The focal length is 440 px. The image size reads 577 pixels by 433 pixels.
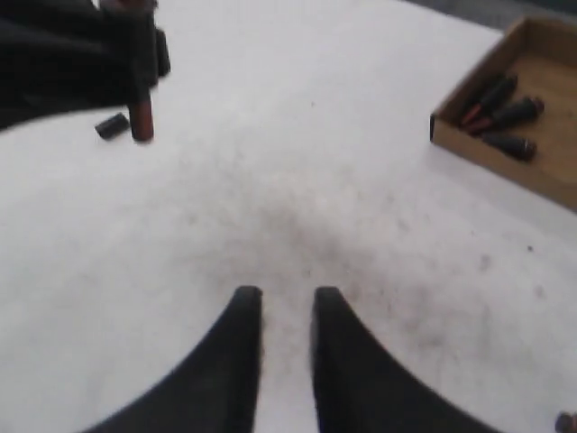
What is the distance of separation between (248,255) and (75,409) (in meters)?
0.182

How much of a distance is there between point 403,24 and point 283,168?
231 millimetres

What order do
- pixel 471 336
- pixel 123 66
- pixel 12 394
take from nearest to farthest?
pixel 123 66, pixel 471 336, pixel 12 394

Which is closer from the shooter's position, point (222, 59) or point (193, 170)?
point (193, 170)

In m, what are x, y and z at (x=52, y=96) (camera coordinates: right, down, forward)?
(-0.091, -0.038, 0.170)

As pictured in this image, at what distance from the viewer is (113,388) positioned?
0.357 meters

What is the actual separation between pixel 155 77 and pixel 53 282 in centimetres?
32.3

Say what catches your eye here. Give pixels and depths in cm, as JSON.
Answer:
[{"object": "sleeve", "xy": [113, 126], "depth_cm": 50.4}]

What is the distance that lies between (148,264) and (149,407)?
1.195 feet

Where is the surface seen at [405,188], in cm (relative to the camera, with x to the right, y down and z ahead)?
(10.4, -0.8, 39.8)

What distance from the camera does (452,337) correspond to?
0.325 metres

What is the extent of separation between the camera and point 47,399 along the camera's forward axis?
364 mm

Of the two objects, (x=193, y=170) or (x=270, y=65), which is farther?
(x=270, y=65)

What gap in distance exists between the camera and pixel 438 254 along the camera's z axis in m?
0.360

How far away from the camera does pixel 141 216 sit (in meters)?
0.441

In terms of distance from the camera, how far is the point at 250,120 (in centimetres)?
48.2

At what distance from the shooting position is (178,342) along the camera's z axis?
1.199 feet

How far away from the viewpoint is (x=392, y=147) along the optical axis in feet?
1.393
